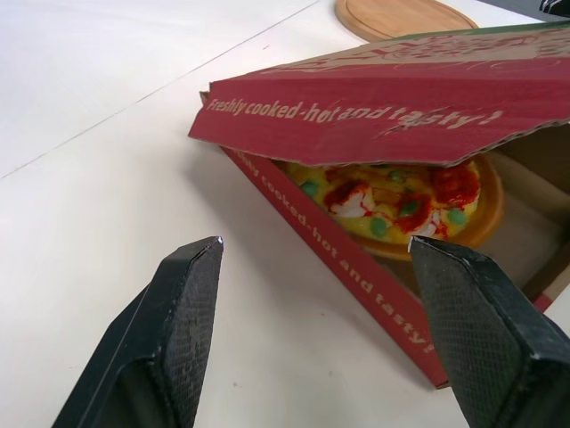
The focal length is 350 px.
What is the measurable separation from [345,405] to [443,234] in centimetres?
11.7

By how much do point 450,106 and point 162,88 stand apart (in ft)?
0.845

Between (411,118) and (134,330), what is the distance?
3.78 inches

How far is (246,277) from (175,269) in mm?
118

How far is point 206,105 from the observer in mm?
220

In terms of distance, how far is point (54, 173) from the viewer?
22.0cm

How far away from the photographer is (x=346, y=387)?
0.526 feet

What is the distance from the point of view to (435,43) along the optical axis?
236 mm

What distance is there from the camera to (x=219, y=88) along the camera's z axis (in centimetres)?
21.6

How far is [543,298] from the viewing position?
164 millimetres

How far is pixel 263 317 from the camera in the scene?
0.177 metres

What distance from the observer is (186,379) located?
0.069 meters

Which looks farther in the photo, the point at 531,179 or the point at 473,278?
the point at 531,179

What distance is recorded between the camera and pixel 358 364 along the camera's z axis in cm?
16.8

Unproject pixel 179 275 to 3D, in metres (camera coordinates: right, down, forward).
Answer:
(-0.022, 0.013, 0.073)

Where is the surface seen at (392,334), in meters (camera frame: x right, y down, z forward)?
(0.053, 0.061, 0.177)

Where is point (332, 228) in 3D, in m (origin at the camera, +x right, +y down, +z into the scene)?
(0.024, 0.008, 0.182)

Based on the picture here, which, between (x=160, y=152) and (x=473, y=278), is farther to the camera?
(x=160, y=152)

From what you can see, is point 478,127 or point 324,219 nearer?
point 478,127

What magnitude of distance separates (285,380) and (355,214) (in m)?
0.099

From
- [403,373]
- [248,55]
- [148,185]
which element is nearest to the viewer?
[403,373]

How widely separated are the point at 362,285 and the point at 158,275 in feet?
0.419

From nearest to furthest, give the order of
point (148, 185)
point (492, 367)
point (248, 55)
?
1. point (492, 367)
2. point (148, 185)
3. point (248, 55)
